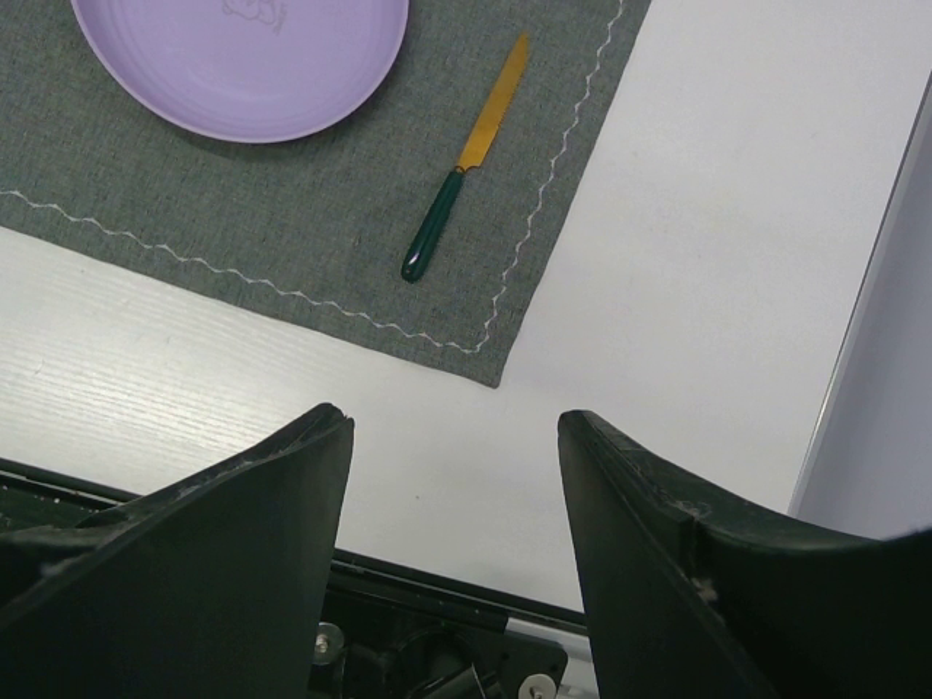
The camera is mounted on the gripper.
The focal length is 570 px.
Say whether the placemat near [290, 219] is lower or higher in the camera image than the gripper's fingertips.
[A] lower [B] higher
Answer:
B
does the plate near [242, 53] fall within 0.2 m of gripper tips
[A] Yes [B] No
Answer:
B
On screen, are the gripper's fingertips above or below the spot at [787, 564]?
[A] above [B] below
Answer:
A
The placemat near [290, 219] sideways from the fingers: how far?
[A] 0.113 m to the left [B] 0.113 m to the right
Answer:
A
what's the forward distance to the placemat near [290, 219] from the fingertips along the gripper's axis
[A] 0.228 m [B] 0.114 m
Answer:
A
